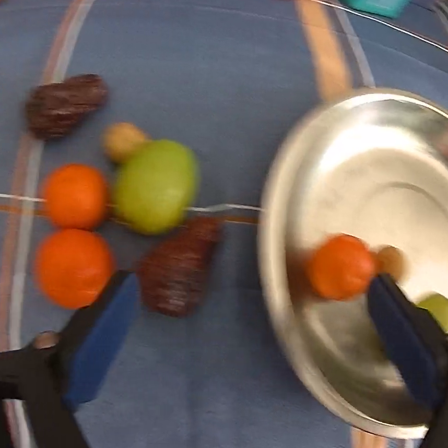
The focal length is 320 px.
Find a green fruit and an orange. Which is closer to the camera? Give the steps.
Green fruit: at (155, 186), depth ≈ 14.8 cm
Orange: at (74, 261), depth ≈ 12.5 cm
Comparison: 12.5 < 14.8
Closer to the camera: orange
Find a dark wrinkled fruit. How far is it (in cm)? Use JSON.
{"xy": [54, 108], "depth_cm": 15.3}
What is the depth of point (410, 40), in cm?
30.0
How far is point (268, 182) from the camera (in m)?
0.193
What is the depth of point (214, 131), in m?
0.198
